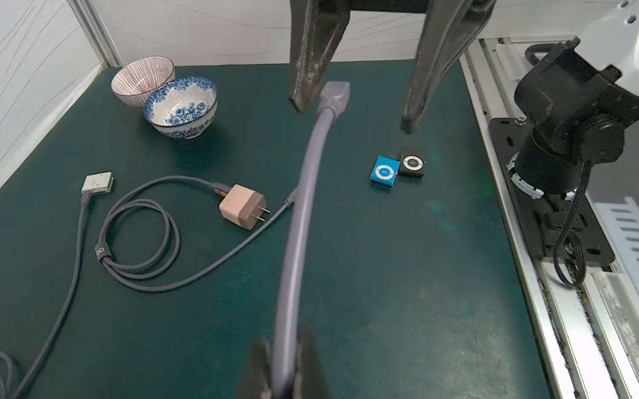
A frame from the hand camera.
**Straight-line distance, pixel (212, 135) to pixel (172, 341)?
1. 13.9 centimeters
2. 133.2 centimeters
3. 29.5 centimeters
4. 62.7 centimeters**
3.

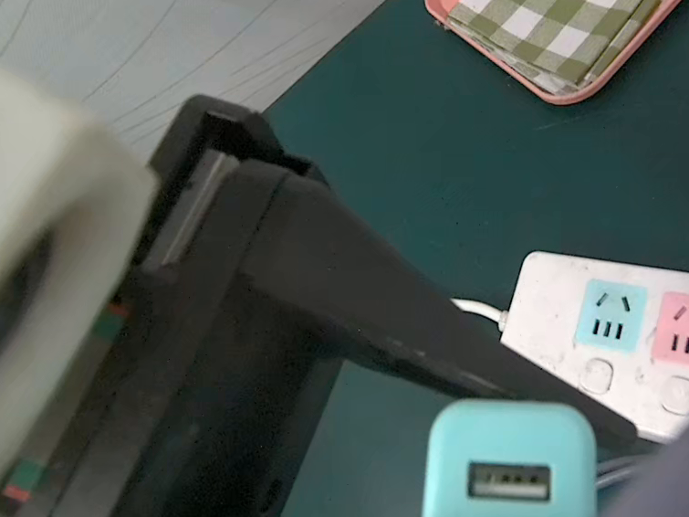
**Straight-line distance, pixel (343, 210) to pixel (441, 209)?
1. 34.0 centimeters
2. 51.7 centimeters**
1.

